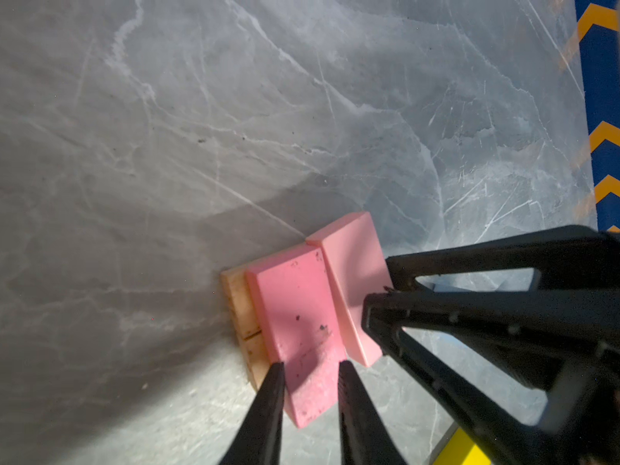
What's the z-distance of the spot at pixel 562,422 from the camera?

2.9 in

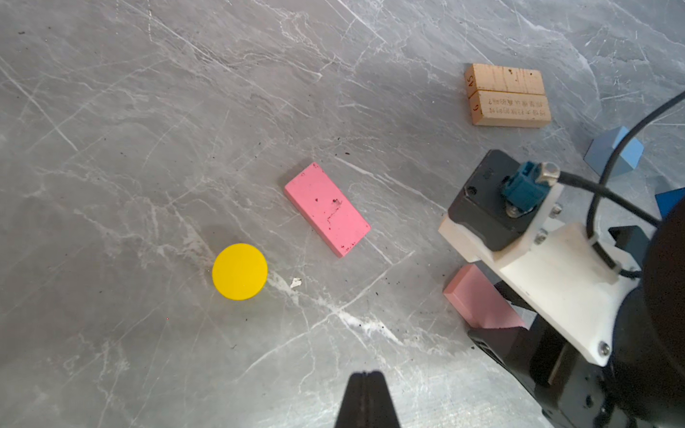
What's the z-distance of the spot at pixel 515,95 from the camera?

11.1 in

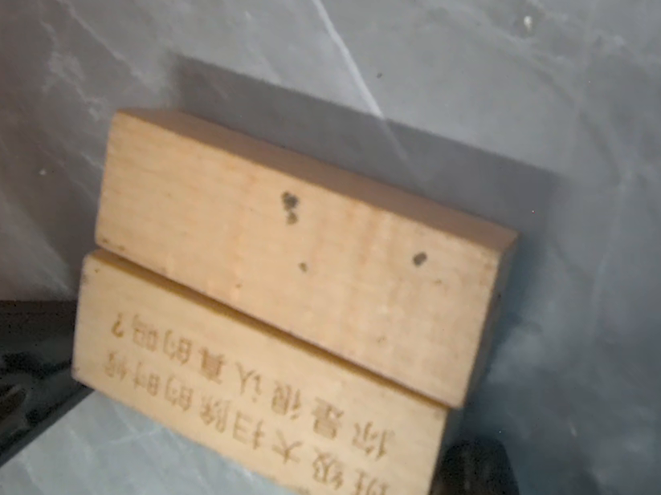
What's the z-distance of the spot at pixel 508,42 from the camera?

3.2 in

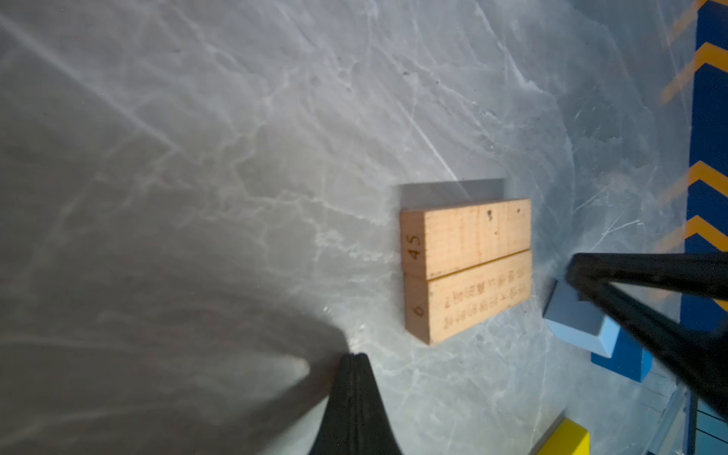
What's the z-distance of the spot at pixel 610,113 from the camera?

8.4 in

